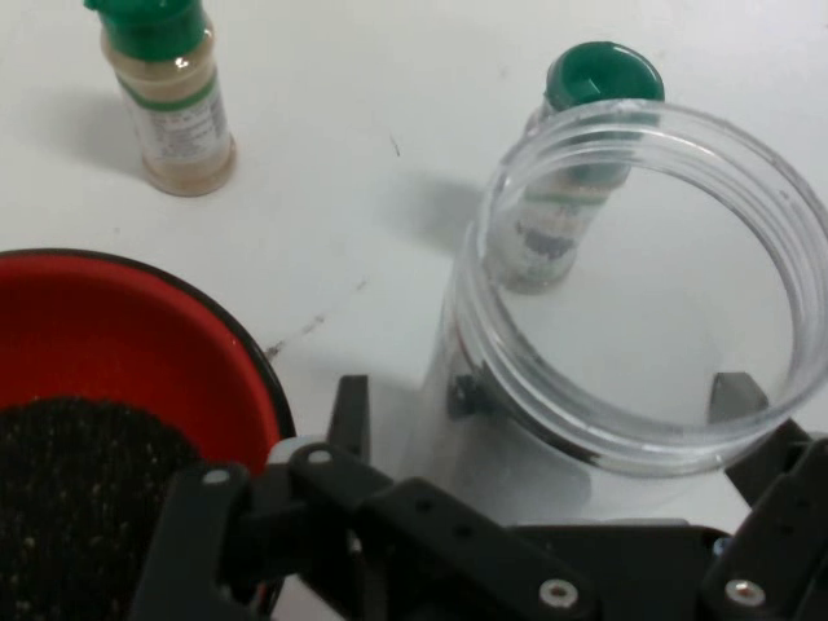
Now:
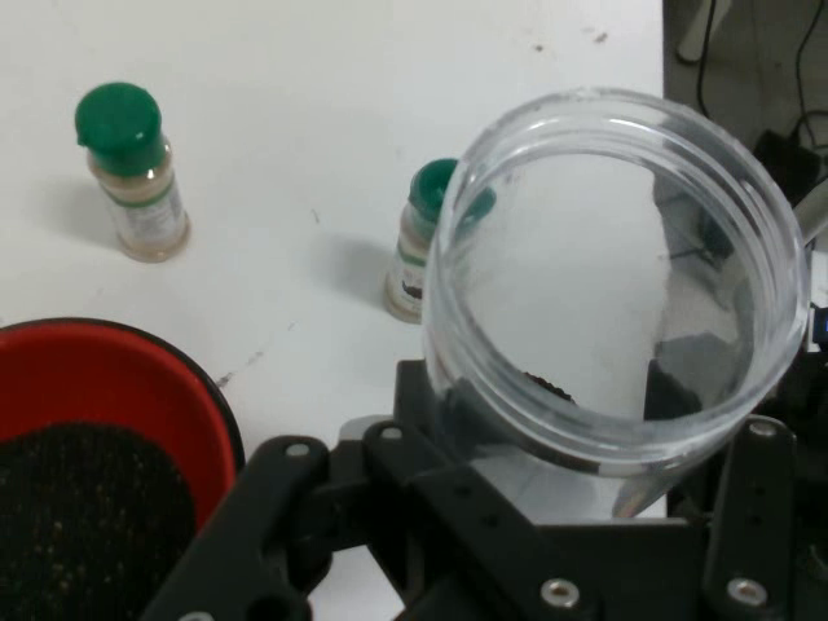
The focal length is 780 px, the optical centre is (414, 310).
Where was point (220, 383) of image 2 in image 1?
[268, 354]
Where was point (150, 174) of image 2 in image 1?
[183, 60]
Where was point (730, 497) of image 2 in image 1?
on the gripper
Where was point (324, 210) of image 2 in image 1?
[407, 141]
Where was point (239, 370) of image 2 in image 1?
[294, 339]
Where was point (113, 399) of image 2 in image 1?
[121, 367]
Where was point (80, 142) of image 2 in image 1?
[89, 4]
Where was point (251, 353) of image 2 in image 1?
[309, 319]
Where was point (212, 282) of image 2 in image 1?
[262, 226]
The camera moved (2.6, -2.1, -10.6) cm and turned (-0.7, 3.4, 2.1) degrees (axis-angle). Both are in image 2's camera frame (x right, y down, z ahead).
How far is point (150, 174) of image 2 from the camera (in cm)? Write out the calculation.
Same point in image 1: (183, 60)
Lens distortion: small
Corrected for the turn = (183, 60) rotated by (0.7, -3.4, -2.1) degrees = (121, 54)
Shift in y = 54 - 174 = -120 px
Pixels from centre = 54 - 310 = -256 px
Depth = (focal length * move down - pixels from centre * move ahead) / shift = (780 * (-2.1) - (-256) * (-10.6)) / (-120) = (-1638 - 2713.6) / (-120) = -4351.6 / (-120) = 36.3 cm
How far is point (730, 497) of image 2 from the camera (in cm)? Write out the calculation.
Same point in image 1: it moves with the camera, so can't triangulate
Estimated depth ≈ 11.9 cm
